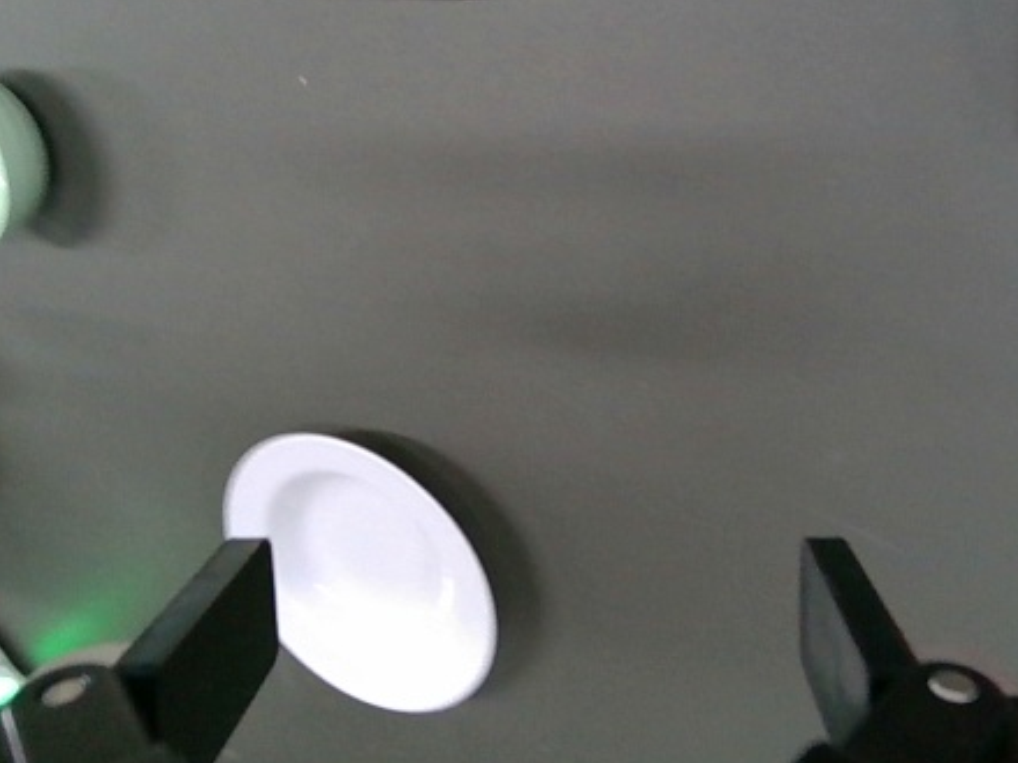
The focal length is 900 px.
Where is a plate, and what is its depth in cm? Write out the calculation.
Location: (379, 578)
Opposite edges: (296, 433), (435, 711)
Span in pixels = sqrt((435 - 296)^2 + (711 - 433)^2) = 311 px
Physical span ≈ 22.1 cm
Depth = focal length * physical span / span in pixels = 900 * 22.1 / 311 = 64.0 cm
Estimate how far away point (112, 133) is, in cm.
62.7
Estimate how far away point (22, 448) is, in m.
0.80
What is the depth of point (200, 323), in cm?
65.2
